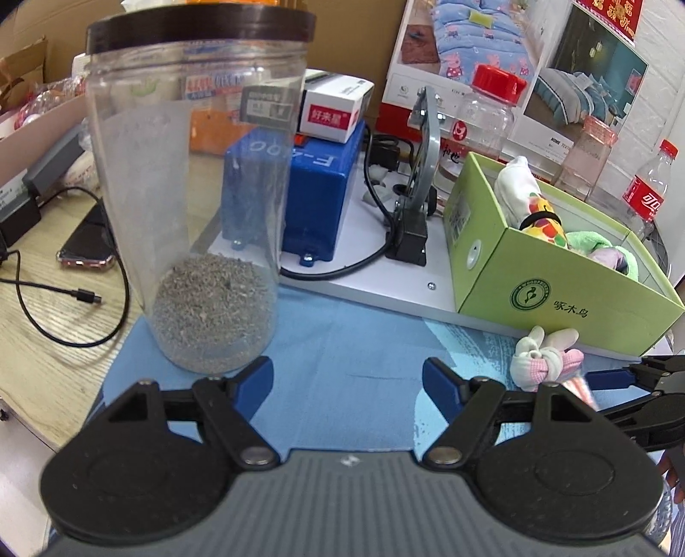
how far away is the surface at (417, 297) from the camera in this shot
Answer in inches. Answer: 10.2 in.
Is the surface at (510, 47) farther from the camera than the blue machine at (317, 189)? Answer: Yes.
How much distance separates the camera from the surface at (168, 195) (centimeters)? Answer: 10.0 cm.
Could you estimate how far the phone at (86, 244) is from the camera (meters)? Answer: 0.233 m.
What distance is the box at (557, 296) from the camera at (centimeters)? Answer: 22.3 cm.
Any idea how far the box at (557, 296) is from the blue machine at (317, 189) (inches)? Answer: 8.2 in.
